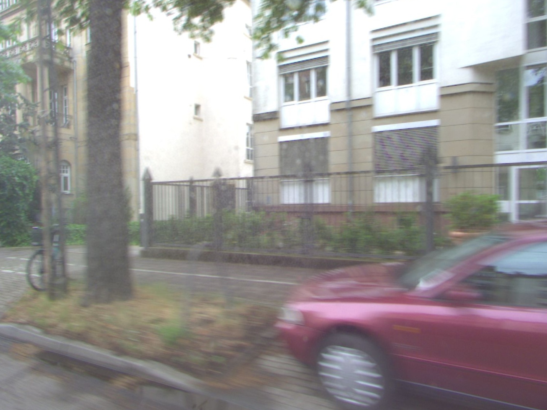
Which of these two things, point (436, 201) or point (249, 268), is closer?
point (436, 201)

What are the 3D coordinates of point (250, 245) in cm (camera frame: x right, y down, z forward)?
(-59, 99, 948)

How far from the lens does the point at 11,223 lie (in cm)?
1390

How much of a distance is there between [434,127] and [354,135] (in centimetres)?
267

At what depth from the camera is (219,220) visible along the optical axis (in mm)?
9465

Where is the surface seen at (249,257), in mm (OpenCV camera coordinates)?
(-569, 1206, 8853)

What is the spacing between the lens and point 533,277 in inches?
139

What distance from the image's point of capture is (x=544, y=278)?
342cm

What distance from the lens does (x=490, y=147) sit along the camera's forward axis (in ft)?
39.5

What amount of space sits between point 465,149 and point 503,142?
7.25 feet

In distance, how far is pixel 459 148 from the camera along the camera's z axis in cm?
1208

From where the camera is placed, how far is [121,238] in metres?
5.23

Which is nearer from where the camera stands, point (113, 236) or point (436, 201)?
point (113, 236)

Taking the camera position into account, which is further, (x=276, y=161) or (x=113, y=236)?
(x=276, y=161)

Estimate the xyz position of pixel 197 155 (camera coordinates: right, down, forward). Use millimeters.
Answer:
(-4835, -3046, 23854)

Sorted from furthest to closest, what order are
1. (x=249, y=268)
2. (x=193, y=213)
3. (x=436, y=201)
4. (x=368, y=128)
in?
(x=368, y=128)
(x=193, y=213)
(x=249, y=268)
(x=436, y=201)

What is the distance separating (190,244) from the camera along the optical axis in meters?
10.0

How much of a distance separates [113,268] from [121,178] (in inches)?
48.1

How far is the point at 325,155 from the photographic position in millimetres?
14308

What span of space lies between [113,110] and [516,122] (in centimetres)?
1192

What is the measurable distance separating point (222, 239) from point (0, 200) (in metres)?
9.58

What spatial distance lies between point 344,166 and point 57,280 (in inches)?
394

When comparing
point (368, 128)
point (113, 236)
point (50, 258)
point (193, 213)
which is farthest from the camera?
point (368, 128)
